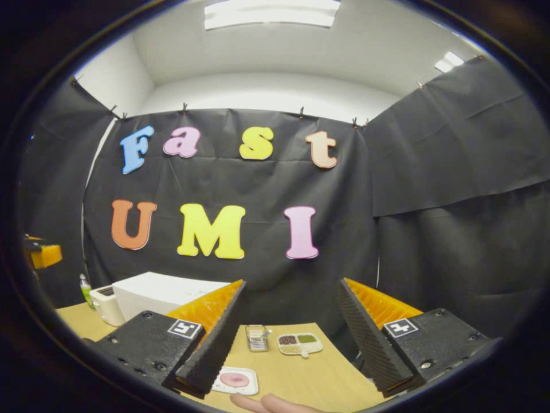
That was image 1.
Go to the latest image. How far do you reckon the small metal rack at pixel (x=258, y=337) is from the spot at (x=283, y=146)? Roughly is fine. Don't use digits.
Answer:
one hundred eleven centimetres
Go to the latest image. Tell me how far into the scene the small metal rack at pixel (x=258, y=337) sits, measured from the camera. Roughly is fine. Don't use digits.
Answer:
fifty centimetres
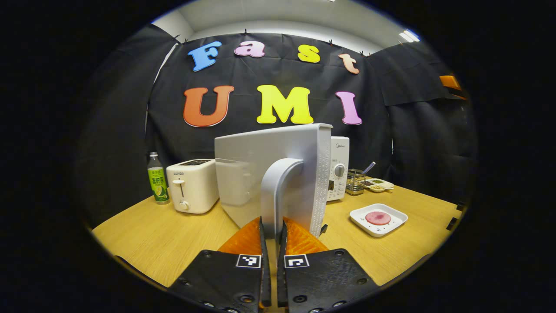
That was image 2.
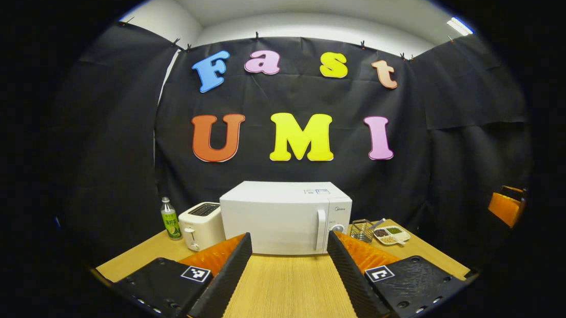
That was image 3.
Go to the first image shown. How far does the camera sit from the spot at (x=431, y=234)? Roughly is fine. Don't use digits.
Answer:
sixty centimetres
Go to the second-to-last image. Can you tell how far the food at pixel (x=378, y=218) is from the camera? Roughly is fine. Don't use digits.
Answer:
twenty-eight centimetres
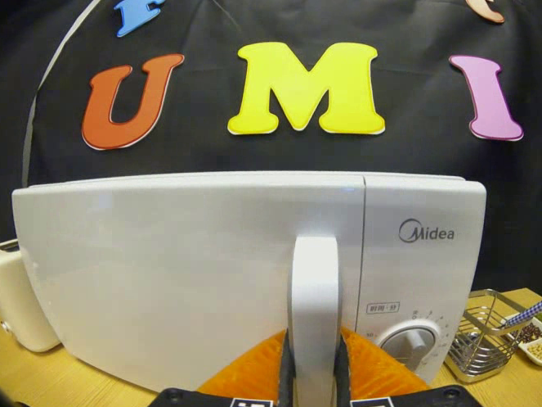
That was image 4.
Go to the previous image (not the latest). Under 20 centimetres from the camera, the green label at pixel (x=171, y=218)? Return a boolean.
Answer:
false
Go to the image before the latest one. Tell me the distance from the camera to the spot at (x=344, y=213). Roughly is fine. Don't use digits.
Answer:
forty-five centimetres
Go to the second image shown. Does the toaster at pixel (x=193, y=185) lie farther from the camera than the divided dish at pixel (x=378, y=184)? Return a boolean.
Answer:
false
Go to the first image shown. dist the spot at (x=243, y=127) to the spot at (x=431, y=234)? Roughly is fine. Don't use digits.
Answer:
one hundred twenty-two centimetres
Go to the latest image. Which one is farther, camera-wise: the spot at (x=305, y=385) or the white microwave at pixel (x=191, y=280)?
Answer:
the white microwave at pixel (x=191, y=280)
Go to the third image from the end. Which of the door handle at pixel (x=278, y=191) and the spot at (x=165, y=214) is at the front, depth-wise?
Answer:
the door handle at pixel (x=278, y=191)
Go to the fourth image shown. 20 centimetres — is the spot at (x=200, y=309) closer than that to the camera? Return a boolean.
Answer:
true
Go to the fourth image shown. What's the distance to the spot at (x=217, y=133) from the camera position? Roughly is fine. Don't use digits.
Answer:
fifty-six centimetres
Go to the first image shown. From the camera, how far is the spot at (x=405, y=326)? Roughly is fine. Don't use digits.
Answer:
five centimetres
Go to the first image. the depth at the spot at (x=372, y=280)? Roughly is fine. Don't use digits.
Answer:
ninety-three centimetres
